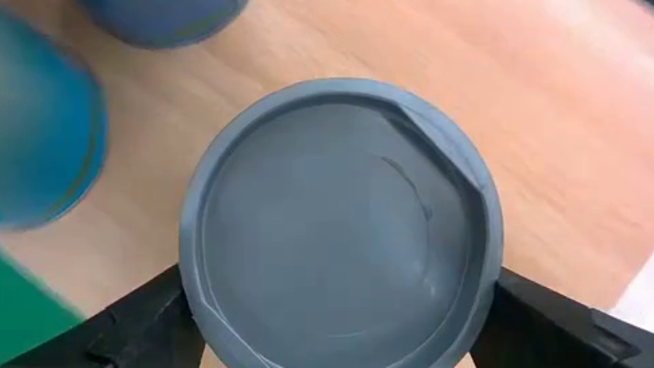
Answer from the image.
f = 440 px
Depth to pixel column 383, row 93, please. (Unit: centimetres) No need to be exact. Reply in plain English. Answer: Its depth is about 9 cm.
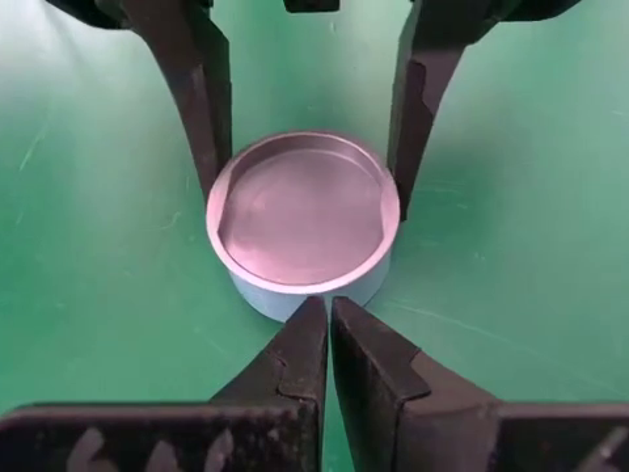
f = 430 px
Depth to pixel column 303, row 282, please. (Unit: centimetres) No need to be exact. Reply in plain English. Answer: Its depth is about 12 cm.
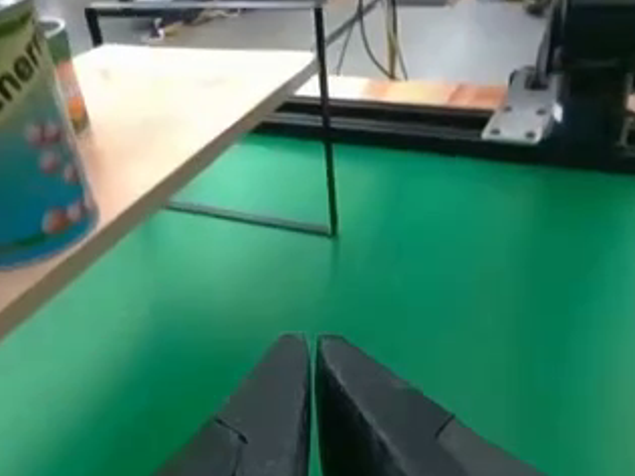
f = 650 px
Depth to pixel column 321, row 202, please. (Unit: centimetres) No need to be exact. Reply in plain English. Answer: Its depth is about 58 cm.
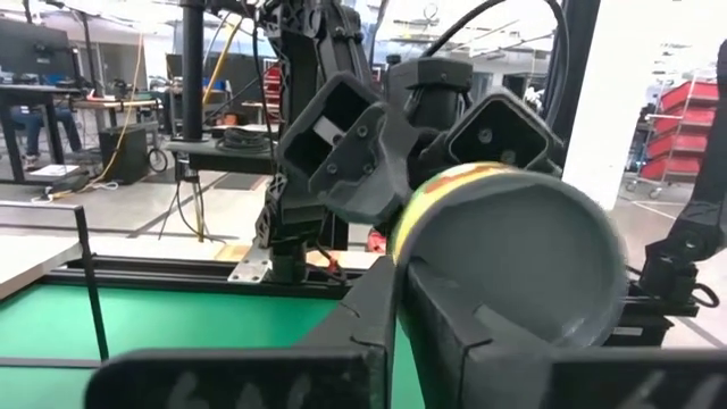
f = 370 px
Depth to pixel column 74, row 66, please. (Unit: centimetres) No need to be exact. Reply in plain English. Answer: Its depth is about 357 cm.
